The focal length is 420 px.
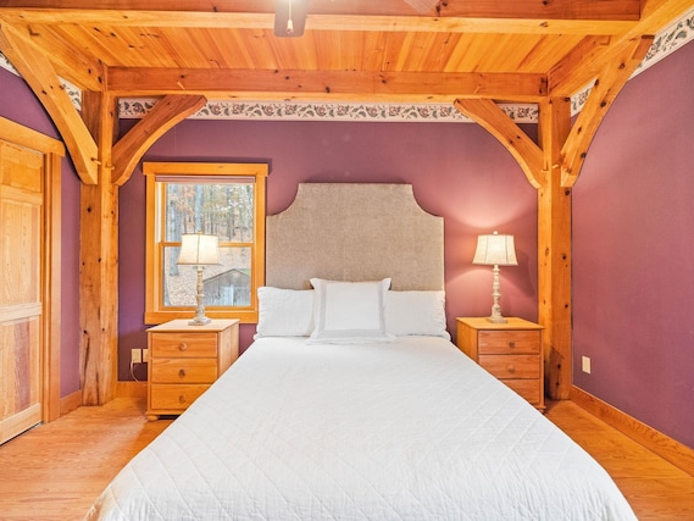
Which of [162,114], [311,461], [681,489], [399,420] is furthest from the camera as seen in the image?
[162,114]

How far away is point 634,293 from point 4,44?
13.4 feet

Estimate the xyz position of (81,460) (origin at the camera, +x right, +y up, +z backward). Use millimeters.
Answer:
(-1486, -1119, -2374)

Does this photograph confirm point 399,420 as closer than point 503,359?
Yes

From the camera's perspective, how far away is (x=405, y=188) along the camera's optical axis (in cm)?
341

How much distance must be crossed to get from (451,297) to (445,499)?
7.96 ft

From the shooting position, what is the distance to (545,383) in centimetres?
332

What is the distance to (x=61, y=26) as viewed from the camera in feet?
8.54

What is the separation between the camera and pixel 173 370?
288 cm

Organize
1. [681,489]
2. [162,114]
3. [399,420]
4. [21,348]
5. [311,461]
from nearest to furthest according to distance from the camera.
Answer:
[311,461] → [399,420] → [681,489] → [21,348] → [162,114]

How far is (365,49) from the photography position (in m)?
2.80

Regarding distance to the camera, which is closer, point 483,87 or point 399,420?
point 399,420

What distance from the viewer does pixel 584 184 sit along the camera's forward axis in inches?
124

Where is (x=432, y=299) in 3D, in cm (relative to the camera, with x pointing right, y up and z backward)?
(66, -30, -321)

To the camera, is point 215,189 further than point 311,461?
Yes

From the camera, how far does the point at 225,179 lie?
343cm

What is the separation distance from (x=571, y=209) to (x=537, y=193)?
321mm

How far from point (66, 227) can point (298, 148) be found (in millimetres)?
1814

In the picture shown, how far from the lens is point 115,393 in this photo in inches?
133

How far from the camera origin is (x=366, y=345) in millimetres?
2758

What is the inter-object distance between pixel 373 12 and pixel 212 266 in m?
2.31

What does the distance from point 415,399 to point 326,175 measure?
2.20 metres

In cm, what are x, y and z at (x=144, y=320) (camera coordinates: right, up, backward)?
(-164, -48, -343)
